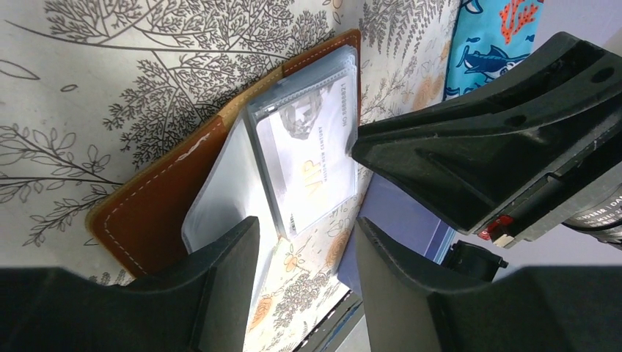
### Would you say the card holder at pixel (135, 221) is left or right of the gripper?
Left, no doubt.

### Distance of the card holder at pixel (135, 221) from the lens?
Somewhere near 10.4 cm.

